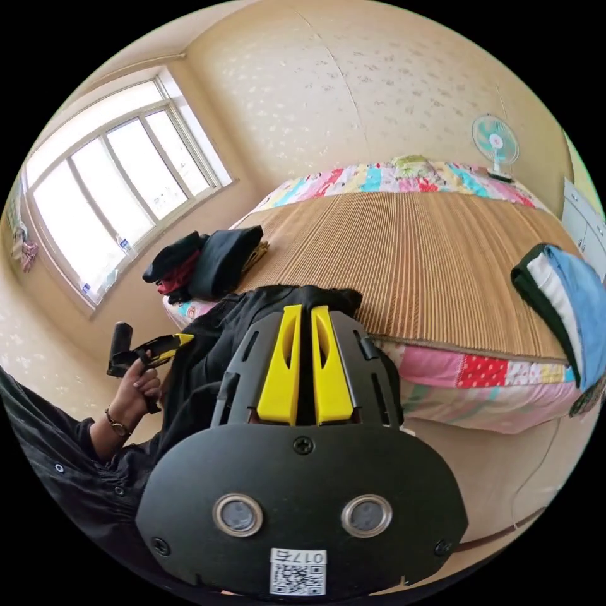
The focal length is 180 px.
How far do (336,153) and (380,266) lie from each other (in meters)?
1.609

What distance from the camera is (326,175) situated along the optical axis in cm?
138.7

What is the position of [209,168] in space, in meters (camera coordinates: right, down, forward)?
(-1.078, -1.636, 1.508)

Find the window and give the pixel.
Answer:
[107, 189]

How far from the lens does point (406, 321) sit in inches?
13.02

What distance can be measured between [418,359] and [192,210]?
1.965 meters

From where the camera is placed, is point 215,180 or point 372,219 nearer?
point 372,219

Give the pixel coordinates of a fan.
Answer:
(495, 142)

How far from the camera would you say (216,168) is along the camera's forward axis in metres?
1.516

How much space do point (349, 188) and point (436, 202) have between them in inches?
22.03

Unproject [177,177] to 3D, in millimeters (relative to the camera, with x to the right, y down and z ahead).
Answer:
(-1312, -1390, 1267)

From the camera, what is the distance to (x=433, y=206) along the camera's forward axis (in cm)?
56.9

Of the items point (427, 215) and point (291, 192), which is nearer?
point (427, 215)

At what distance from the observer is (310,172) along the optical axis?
1547mm

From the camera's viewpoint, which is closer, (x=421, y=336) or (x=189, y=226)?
(x=421, y=336)

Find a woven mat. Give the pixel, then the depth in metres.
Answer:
[442, 252], 0.408 metres

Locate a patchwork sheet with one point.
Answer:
(492, 372)

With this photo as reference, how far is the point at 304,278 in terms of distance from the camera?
1.758ft

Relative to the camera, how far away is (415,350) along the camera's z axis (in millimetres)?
295

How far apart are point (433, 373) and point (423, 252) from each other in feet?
1.142

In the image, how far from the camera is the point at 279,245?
74.1 centimetres

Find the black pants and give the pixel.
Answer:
[252, 316]
